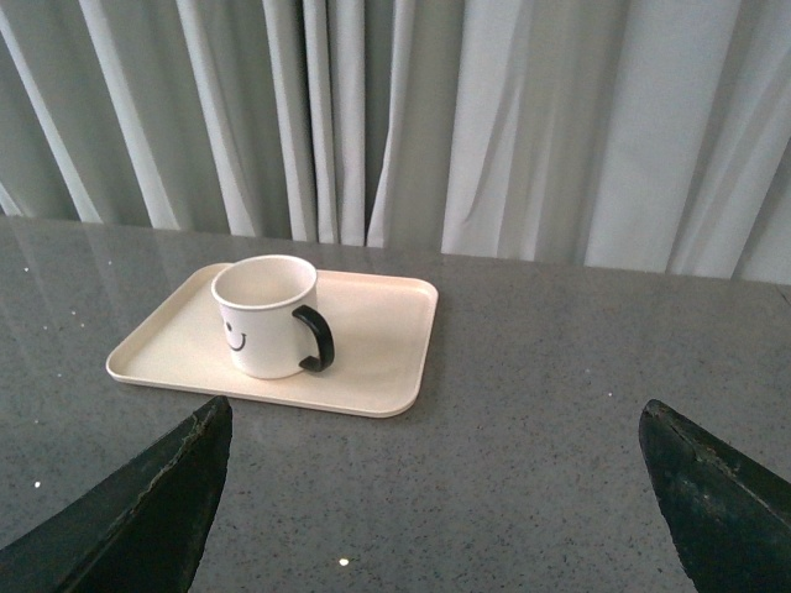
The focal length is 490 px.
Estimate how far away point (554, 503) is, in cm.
35.2
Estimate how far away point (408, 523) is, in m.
0.339
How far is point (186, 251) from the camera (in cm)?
70.7
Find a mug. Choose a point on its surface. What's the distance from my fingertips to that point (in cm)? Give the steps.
Where the fingertips would meet: at (434, 412), depth ≈ 10.0 cm
Mug: at (278, 336), depth ≈ 42.9 cm
Forward = object depth − fingertip depth = 42.9 − 10.0 = 32.9 cm
Right of the fingertips ≈ -11.0 cm
Down from the fingertips ≈ 0.7 cm
Straight-line distance = √(forward² + right² + down²) = √(32.9² + (-11.0)² + 0.7²) = 34.7 cm
